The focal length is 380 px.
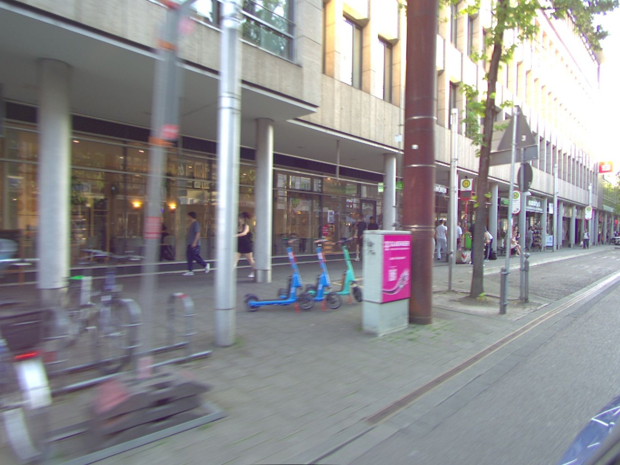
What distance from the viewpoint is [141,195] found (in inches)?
589

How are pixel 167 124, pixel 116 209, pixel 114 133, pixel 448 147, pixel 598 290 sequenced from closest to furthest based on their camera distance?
pixel 167 124
pixel 114 133
pixel 598 290
pixel 116 209
pixel 448 147

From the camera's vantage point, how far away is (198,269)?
11.3 meters

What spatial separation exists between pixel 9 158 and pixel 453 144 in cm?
1416

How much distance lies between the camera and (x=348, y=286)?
24.3 ft

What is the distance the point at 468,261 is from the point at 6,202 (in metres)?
15.5

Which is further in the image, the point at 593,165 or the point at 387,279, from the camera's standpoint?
the point at 593,165

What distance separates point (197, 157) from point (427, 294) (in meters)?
8.19

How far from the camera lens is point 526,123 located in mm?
6931

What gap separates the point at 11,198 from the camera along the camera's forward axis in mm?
8889

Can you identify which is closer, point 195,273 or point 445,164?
point 195,273

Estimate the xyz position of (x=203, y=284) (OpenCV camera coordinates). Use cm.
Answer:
(-236, 110, 841)

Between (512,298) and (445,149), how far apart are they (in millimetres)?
8156

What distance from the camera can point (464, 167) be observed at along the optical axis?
661 inches

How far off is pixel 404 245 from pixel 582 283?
879 cm

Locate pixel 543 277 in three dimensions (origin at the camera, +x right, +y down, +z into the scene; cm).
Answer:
(731, 136, 1242)

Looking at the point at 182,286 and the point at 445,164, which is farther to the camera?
the point at 445,164

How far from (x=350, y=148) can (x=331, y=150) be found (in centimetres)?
73

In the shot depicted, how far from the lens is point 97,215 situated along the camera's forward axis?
1324 cm

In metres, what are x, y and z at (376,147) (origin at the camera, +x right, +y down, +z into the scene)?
(2.16, -2.67, 12.67)

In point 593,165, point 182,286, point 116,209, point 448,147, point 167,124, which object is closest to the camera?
point 167,124

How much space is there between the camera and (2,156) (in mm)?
7901

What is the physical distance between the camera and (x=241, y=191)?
4.67 meters
